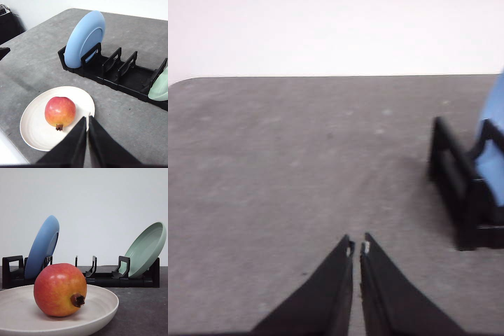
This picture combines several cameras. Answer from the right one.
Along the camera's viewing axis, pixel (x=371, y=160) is 419mm out.
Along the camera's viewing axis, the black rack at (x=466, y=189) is 260mm out.
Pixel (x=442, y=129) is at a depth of 320mm.
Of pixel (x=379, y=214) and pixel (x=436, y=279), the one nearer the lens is pixel (x=436, y=279).
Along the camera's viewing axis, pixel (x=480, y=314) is 234mm out.
